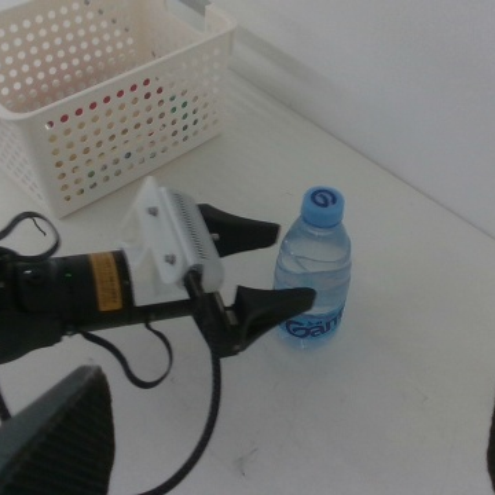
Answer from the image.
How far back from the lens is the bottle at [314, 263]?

47.9 cm

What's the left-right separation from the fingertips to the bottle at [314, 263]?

2.8 cm to the right

